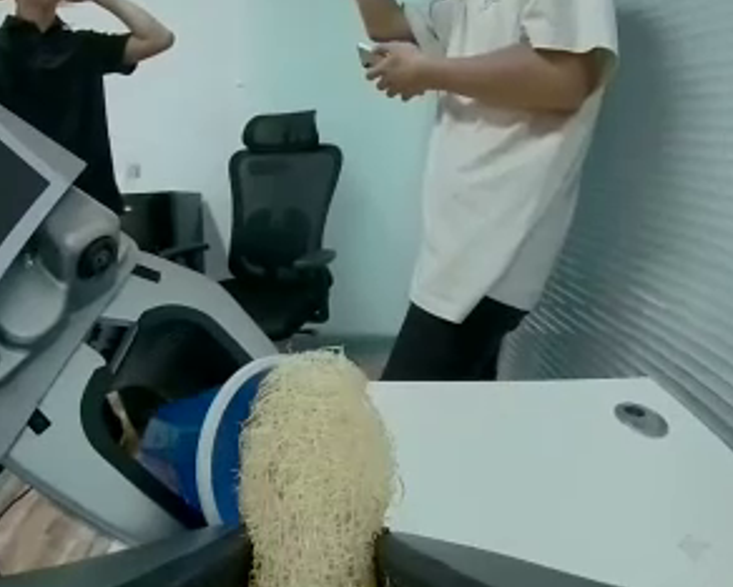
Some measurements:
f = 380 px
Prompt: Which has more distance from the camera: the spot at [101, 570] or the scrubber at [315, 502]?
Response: The scrubber at [315, 502].

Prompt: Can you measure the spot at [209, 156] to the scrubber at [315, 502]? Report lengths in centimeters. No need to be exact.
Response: 181 cm.

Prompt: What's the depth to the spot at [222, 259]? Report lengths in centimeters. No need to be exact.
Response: 175 cm.

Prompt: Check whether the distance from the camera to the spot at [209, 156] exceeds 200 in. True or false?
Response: False.

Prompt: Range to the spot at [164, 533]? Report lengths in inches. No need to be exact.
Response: 4 in.

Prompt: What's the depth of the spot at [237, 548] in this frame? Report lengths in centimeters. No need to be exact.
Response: 8 cm.

